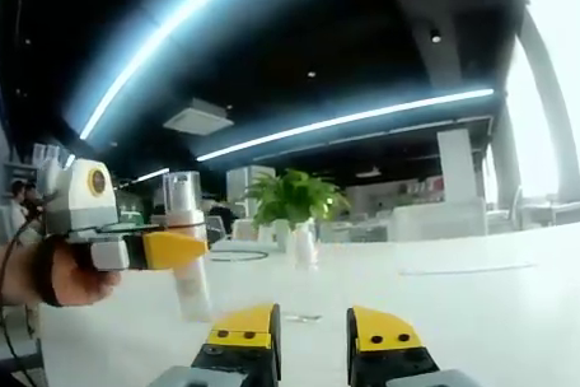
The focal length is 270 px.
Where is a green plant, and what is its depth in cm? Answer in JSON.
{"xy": [293, 196], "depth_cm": 93.4}
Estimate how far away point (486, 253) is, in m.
0.57
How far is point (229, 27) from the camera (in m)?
2.29
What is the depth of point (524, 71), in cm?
216.2
